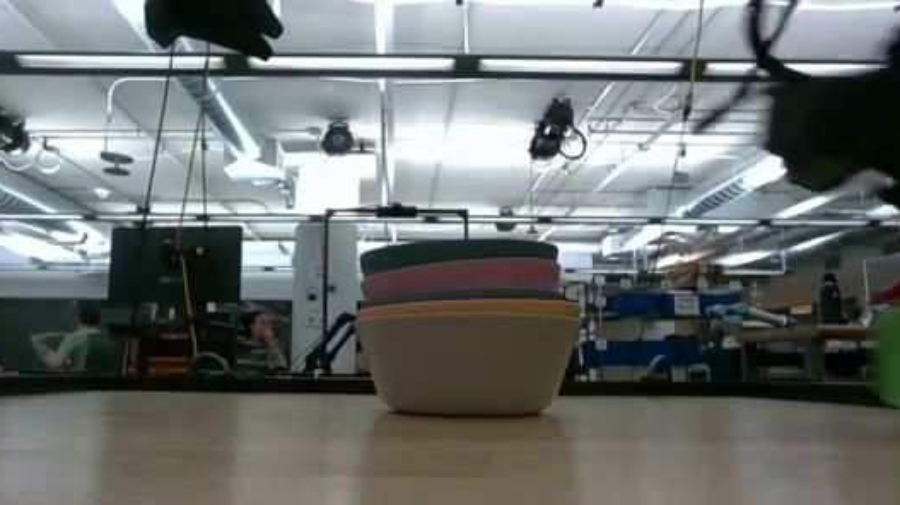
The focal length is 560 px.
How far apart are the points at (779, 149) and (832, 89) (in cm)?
8.3
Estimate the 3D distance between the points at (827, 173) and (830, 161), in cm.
7.9
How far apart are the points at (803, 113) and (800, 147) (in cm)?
1.8
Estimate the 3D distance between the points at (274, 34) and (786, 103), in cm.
33.6
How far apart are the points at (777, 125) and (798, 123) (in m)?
0.010
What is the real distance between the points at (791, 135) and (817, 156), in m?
0.058
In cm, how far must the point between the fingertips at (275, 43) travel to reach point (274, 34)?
2.5
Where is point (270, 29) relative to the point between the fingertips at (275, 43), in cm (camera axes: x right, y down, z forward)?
0.2, 0.3, -2.7
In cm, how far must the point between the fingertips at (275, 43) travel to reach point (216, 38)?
4.9
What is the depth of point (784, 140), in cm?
28.3
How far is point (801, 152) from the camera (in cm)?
29.2
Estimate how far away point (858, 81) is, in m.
0.212
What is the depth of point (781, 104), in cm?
28.6
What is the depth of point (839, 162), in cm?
23.7
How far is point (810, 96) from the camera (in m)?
0.274
